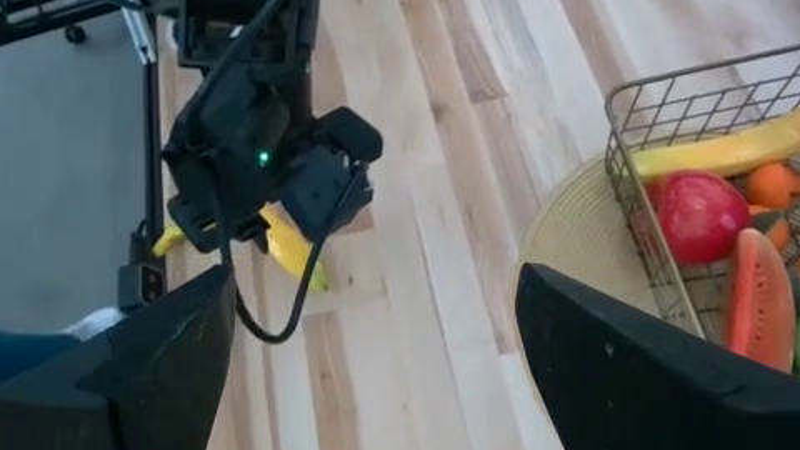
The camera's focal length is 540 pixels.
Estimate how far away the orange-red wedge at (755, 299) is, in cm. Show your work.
True span ≈ 4.7 cm
Edge pixels: (730, 298), (794, 302)
Span in the image = √((794 - 730)² + (302 - 298)²) = 64 px
Distance from the camera = focal length · true span / span in the image = 540 · 4.7 / 64 = 39.7 cm
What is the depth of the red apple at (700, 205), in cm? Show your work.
True span ≈ 7.5 cm
Edge pixels: (687, 171), (720, 258)
Span in the image = √((720 - 687)² + (258 - 171)²) = 93 px
Distance from the camera = focal length · true span / span in the image = 540 · 7.5 / 93 = 43.5 cm
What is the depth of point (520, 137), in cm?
56.6
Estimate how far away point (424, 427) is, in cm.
48.2
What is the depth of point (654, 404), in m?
0.068
